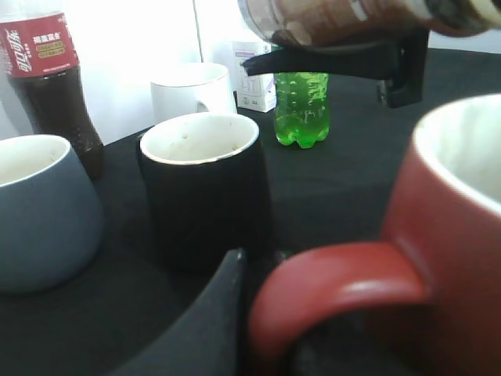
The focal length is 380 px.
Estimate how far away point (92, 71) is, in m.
0.426
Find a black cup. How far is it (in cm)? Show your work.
Position in the image: (207, 189)
Edges: (148, 203), (267, 179)
Size in the image = √((267 - 148)² + (203 - 179)²) = 121 px
True size ≈ 8.0 cm
Distance = focal length × true size / size in the image = 380 × 8.0 / 121 = 25.1 cm
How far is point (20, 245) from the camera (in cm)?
23.4
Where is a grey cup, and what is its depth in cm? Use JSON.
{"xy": [39, 212], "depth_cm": 23.4}
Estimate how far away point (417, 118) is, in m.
0.441
